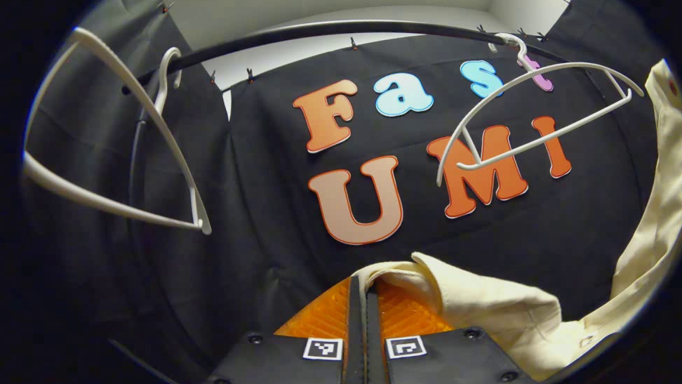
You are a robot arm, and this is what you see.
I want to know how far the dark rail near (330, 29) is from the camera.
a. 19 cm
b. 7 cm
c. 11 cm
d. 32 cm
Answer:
a
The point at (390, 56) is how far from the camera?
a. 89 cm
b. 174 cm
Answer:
a
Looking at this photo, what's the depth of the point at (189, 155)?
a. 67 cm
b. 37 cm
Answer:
a
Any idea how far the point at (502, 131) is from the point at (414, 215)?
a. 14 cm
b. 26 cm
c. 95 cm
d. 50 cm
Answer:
d
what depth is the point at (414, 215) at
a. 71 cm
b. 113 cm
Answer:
a
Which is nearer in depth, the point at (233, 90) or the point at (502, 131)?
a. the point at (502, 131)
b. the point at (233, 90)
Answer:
a
